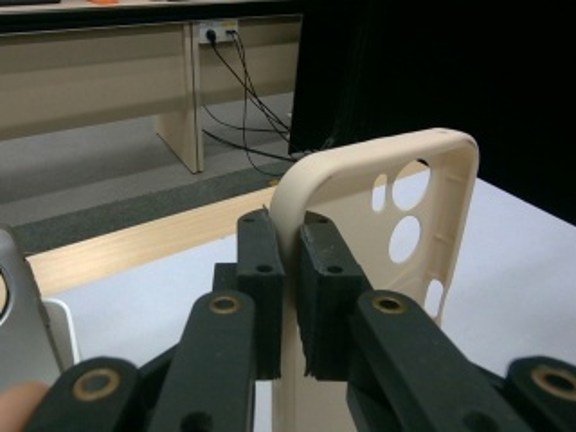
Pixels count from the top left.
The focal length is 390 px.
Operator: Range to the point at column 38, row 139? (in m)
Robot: 2.060 m
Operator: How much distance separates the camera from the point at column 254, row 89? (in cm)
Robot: 177.8 cm
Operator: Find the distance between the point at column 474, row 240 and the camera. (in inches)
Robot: 19.2 in
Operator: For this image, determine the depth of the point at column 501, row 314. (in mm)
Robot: 395 mm
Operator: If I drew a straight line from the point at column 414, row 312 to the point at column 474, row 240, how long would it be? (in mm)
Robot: 461 mm
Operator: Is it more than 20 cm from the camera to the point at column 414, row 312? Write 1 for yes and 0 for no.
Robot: 0
